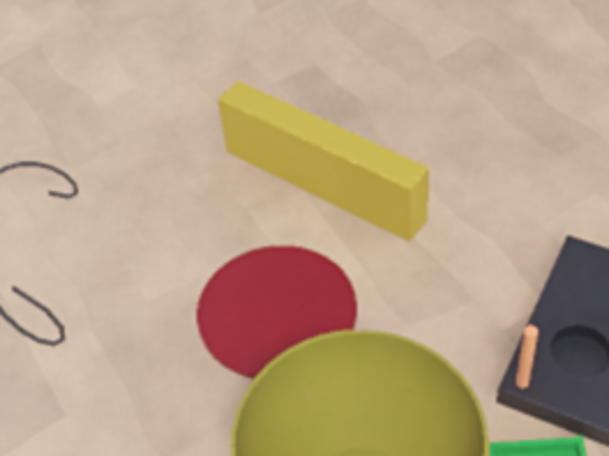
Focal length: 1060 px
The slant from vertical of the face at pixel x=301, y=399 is 34°.
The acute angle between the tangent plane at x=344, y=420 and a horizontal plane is 40°.
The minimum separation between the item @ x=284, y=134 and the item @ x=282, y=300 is 38 mm.
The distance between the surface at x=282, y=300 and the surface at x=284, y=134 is 104 mm.
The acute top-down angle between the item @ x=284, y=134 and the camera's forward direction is 50°.
